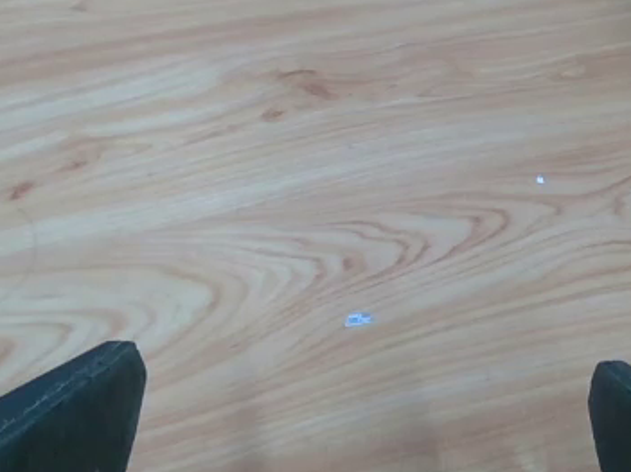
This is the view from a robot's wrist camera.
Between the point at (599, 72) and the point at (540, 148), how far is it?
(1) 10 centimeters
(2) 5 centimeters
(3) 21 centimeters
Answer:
(2) 5 centimeters
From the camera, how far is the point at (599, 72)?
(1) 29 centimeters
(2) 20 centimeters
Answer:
(1) 29 centimeters
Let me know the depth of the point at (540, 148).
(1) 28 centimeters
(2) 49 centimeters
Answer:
(1) 28 centimeters
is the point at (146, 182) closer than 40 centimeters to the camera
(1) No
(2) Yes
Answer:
(2) Yes
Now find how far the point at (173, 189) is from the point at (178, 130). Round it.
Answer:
3 centimeters
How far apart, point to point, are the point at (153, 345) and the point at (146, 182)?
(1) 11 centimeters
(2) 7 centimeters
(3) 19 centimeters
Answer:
(2) 7 centimeters
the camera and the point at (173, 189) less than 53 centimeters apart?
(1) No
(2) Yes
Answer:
(2) Yes
